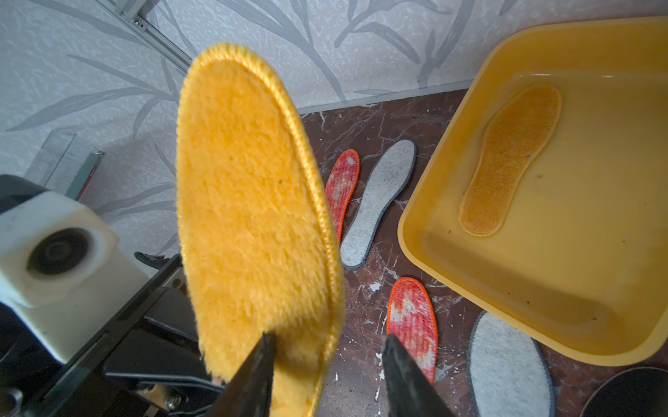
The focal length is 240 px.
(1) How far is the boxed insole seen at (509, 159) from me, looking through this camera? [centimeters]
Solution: 34.6 cm.
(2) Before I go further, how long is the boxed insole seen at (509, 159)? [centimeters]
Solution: 24.0 cm.
